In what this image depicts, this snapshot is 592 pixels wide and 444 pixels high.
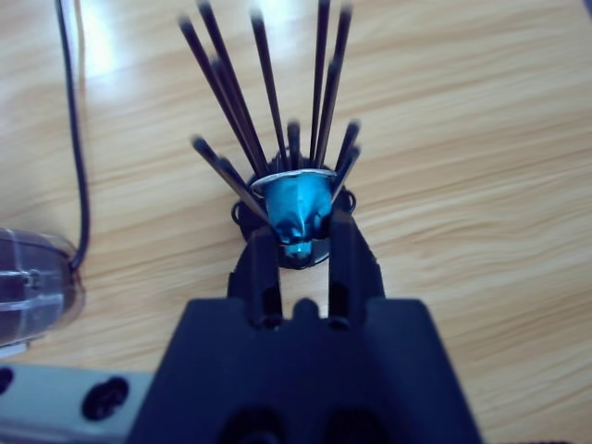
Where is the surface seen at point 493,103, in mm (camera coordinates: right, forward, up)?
(199, 285, 138)

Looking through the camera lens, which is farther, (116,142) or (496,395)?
(116,142)

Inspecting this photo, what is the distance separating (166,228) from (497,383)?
1.149 feet

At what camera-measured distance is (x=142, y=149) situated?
278 millimetres

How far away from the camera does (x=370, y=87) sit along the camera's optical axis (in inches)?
11.27

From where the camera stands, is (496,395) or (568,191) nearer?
(496,395)

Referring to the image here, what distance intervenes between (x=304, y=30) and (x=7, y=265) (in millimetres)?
340

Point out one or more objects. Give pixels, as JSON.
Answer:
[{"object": "small teal-blue capsule", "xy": [296, 208]}]

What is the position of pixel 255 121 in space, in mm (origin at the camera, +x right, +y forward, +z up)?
(-49, 282, 116)

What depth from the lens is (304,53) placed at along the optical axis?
11.40 inches

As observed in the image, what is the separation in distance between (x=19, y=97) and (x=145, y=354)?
30.7 centimetres

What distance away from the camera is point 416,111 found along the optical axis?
0.284m

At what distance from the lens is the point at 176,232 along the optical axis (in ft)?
0.886

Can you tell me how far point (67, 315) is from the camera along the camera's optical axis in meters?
0.246

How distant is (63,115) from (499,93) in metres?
0.458

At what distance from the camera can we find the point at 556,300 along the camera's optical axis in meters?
0.266

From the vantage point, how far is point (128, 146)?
278 mm
